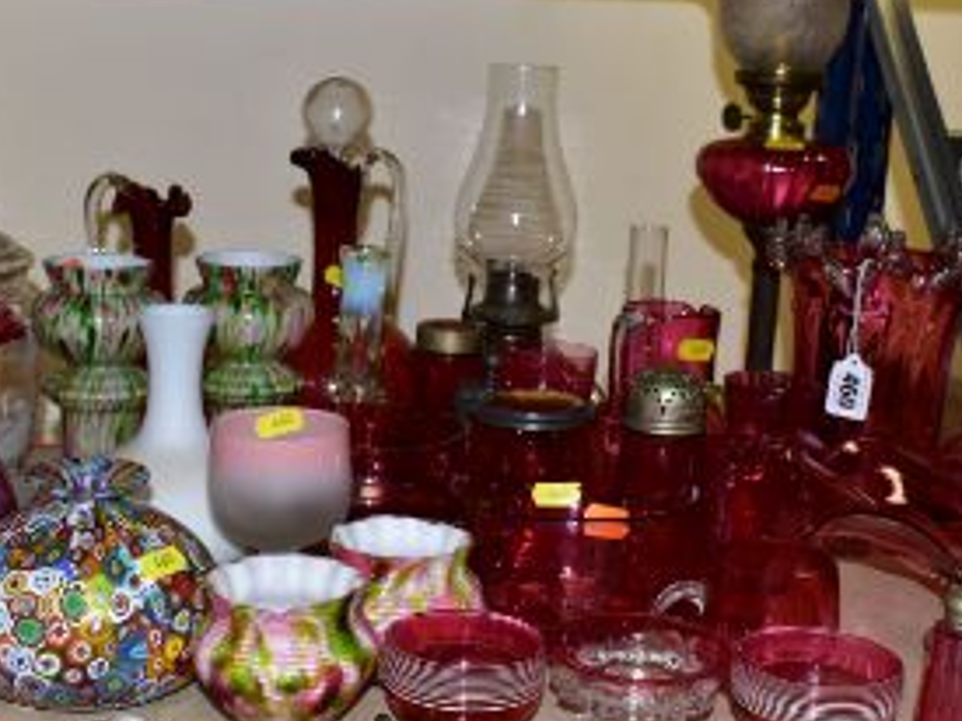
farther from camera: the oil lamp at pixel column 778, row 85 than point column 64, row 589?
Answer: yes
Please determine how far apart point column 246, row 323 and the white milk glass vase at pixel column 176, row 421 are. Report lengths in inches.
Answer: 5 in
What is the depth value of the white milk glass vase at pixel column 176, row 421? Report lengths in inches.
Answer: 78 in
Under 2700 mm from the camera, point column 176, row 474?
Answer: yes
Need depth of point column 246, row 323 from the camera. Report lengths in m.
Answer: 2.08 m
